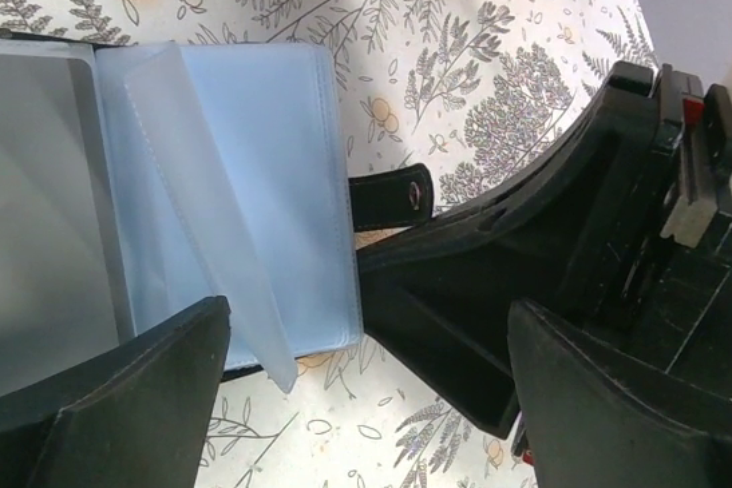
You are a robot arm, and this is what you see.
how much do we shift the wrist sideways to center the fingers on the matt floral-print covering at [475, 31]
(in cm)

Maybe 5.2 centimeters to the right.

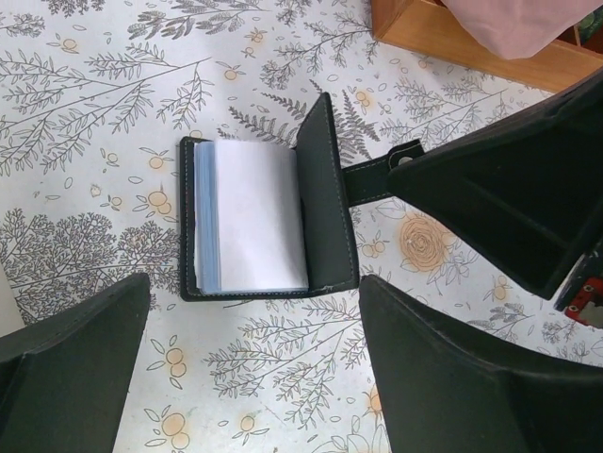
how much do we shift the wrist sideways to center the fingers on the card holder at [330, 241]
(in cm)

Maybe 3.9 centimeters to the right.

